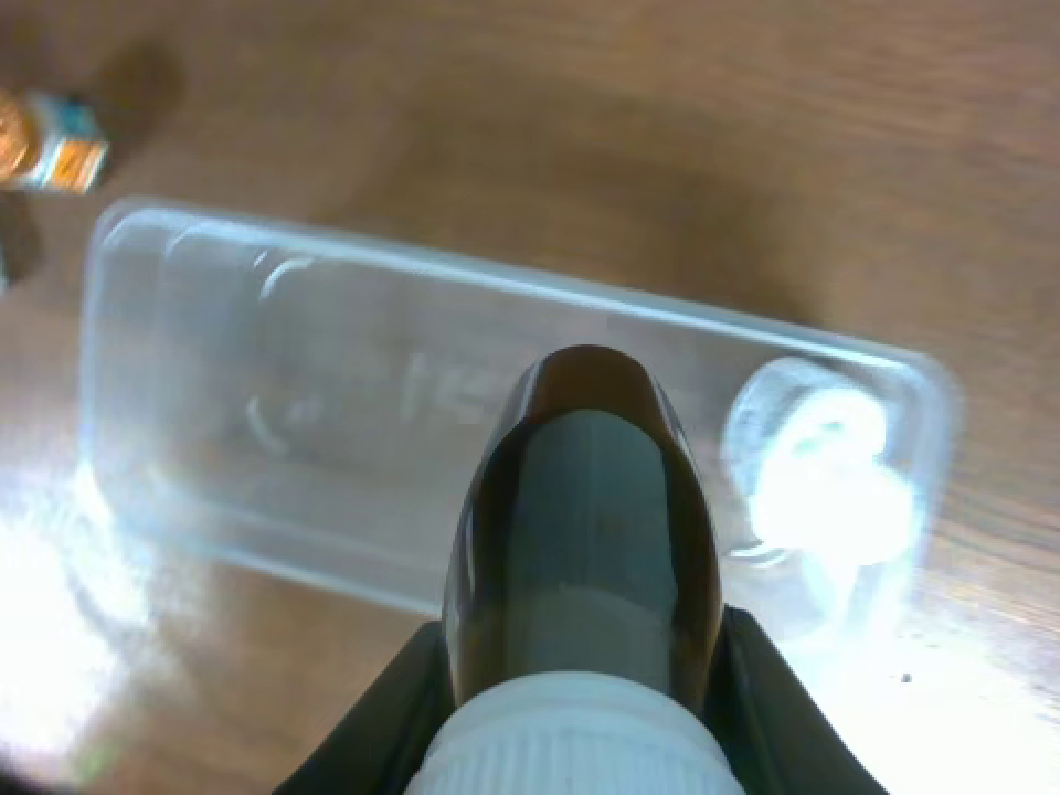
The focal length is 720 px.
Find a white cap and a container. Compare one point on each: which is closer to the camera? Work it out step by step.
White cap: pixel (570, 732), depth ≈ 6.1 cm
Container: pixel (305, 354), depth ≈ 37.2 cm
Comparison: 6.1 < 37.2
Closer: white cap
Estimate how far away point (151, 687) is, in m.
0.420
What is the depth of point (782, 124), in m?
0.322
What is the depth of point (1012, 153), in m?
0.311
